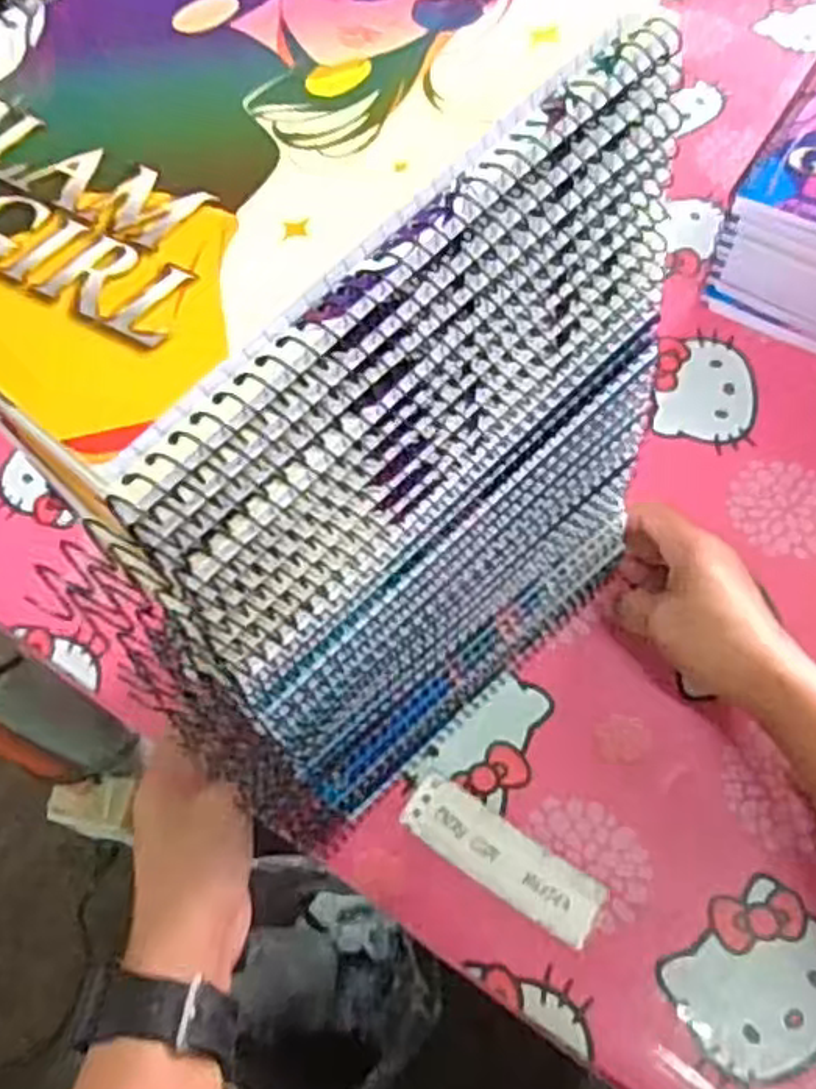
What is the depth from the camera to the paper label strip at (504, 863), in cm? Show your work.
Edges: (409, 794), (596, 923)
Actual span across the line of sight ~ 11.4 cm
Span in pixels = sqrt((596 - 409)**2 + (923 - 794)**2) = 227 px
Focal length ~ 930 px
Distance from the camera = focal length * actual span / span in pixels = 930 * 11.4 / 227 = 46.7 cm
